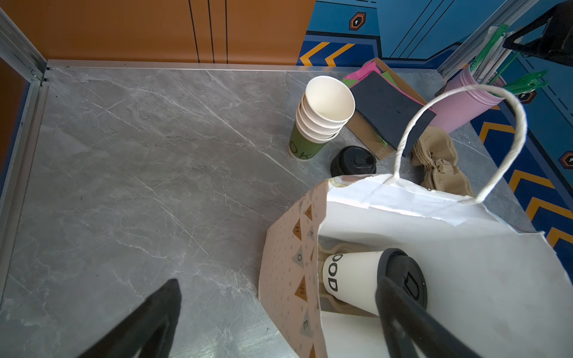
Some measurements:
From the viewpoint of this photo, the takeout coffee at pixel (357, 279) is 10.9 in away.
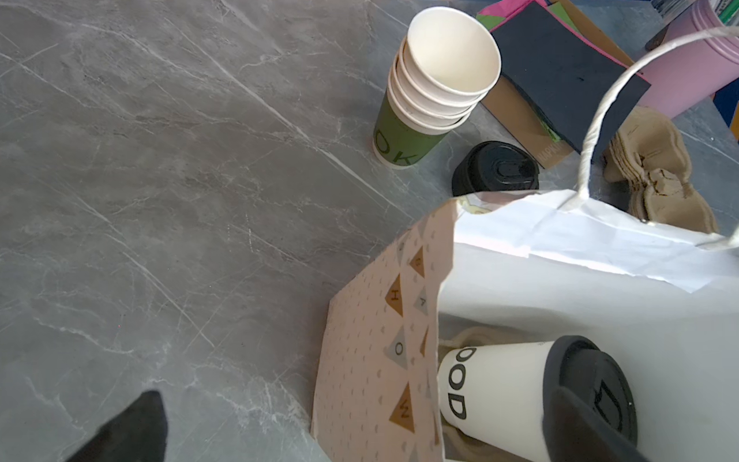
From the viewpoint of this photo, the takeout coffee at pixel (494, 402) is 11.9 in away.
